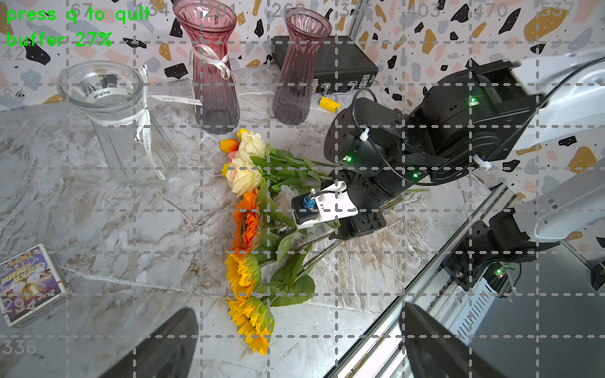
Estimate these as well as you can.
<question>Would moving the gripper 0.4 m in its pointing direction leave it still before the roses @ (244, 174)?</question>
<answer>nope</answer>
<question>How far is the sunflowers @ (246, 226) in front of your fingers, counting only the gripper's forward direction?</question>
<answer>0.222 m</answer>
